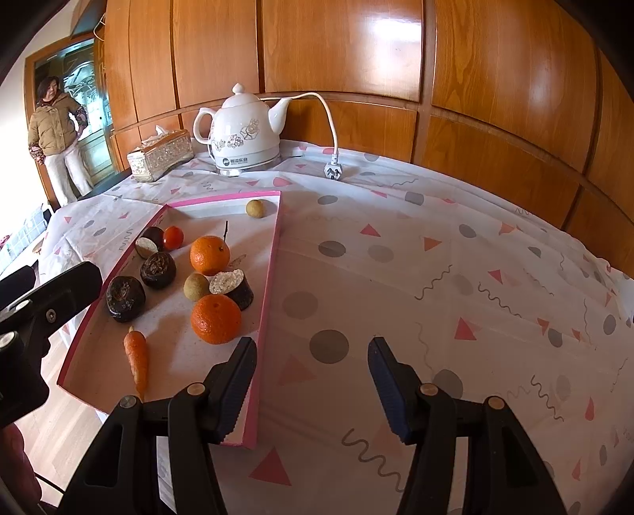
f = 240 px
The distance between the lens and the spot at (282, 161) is forty-nine centimetres.
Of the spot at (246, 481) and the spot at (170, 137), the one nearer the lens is the spot at (246, 481).
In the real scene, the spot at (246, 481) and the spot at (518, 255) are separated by forty-two centimetres, point to point.
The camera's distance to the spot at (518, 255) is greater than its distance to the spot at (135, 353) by twelve centimetres.
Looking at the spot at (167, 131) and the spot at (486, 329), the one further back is the spot at (167, 131).
